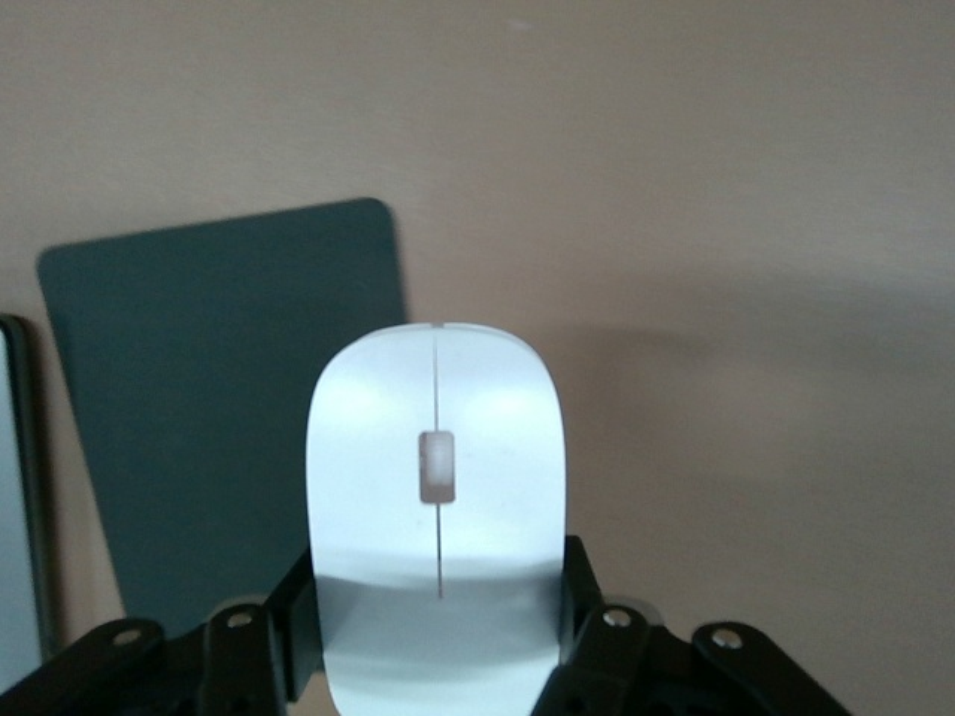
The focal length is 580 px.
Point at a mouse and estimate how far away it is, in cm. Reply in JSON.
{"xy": [436, 466], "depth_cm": 12.8}
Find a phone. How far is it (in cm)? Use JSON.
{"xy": [24, 595], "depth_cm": 26.8}
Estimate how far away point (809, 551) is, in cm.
22.5
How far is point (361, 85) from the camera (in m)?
0.215
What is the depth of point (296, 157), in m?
0.223
